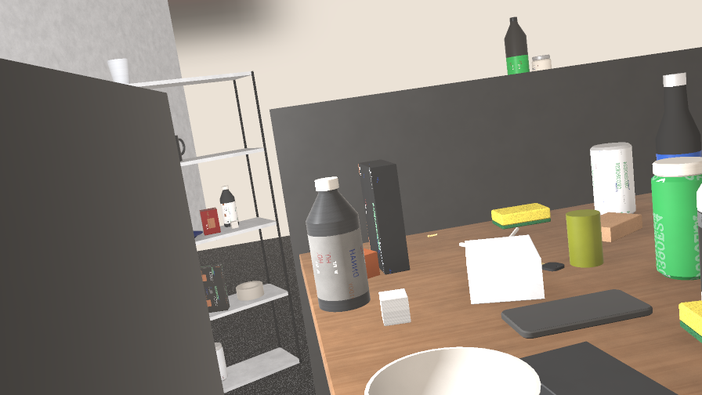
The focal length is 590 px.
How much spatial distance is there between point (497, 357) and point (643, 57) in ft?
3.199

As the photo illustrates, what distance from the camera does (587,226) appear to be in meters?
0.773

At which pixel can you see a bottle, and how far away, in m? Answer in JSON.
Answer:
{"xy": [336, 250], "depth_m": 0.738}

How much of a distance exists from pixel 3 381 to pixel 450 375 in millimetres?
329

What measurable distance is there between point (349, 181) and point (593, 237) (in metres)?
0.512

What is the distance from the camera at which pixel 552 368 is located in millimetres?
461

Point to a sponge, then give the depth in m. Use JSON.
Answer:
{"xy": [520, 215], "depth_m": 1.044}

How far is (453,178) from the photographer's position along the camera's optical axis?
1195 millimetres

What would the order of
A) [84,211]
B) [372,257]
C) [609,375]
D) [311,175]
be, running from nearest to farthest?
[609,375] → [84,211] → [372,257] → [311,175]

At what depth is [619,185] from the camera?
3.285ft

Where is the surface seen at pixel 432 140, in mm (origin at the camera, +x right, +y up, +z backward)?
(163, 113, -1178)

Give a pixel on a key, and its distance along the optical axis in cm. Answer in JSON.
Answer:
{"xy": [552, 266], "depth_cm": 79.5}

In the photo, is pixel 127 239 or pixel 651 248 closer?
pixel 127 239

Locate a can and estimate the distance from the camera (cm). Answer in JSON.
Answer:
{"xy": [613, 178], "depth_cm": 100.2}

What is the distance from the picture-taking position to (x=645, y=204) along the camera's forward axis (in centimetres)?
107.2

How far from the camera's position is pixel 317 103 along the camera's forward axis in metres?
1.135

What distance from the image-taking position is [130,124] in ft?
2.321

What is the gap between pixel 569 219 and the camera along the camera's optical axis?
2.583 feet

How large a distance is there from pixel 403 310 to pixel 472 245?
15.5 cm

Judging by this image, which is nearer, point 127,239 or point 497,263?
point 127,239

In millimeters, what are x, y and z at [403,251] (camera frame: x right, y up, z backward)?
(79, -81, -879)
